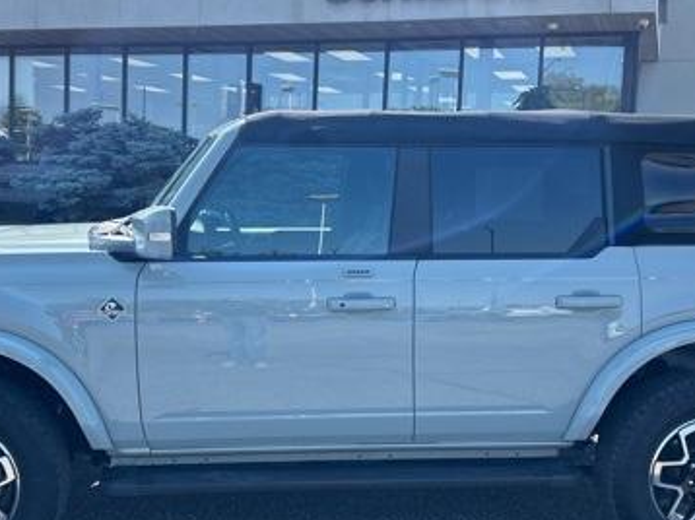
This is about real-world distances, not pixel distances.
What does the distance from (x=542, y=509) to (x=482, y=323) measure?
50.2 inches

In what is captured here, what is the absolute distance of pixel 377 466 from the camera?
364 centimetres

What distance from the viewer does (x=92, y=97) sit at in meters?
17.0

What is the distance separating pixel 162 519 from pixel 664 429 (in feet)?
7.43

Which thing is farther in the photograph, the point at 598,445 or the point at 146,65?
the point at 146,65

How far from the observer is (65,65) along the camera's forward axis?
56.4ft

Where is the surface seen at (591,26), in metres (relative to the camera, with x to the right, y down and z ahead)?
(3.90, -3.75, 14.17)

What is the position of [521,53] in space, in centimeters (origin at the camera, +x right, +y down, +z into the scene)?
(295, -353, 1504)

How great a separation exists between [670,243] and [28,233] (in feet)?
9.95

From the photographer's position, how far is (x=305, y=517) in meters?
4.11

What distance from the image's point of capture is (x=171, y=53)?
16.6m

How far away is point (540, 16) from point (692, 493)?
11.1 m

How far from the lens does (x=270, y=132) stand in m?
3.64

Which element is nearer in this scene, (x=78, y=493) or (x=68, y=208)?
(x=78, y=493)

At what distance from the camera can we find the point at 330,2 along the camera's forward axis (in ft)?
47.2

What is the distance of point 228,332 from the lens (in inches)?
136

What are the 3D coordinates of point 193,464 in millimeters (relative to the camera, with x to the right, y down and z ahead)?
(-643, 852, 3622)

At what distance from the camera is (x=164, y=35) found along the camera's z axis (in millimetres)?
15967

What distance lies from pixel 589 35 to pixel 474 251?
1230 centimetres

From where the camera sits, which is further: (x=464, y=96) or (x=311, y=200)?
(x=464, y=96)

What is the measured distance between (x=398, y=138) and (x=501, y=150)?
17.5 inches
